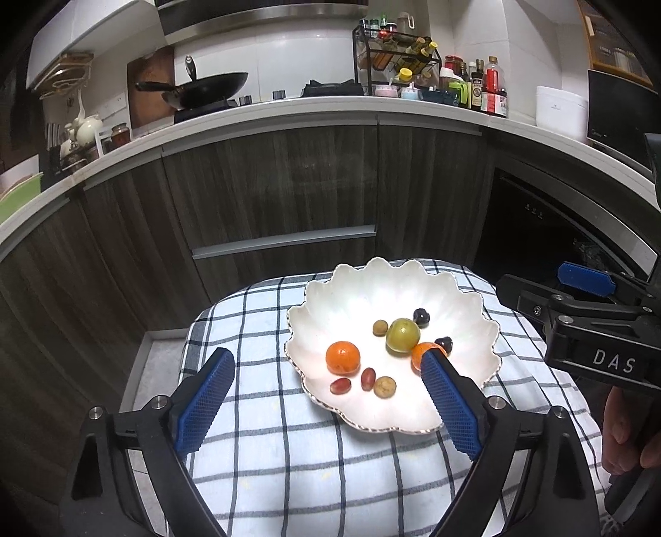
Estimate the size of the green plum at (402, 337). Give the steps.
Physical size ≈ 5.0 cm
Endpoints: (399, 355), (406, 318)
Size in pixels = √((406 − 399)² + (355 − 318)²) = 38 px
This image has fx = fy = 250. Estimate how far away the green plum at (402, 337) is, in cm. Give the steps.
Distance = focal length × physical size / size in pixels = 250 × 5.0 / 38 = 32.9 cm
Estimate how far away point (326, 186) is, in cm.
66.0
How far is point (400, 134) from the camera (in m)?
0.586
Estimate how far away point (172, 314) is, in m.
0.844
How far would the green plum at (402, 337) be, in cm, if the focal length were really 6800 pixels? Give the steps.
Distance = focal length × physical size / size in pixels = 6800 × 5.0 / 38 = 894.7 cm
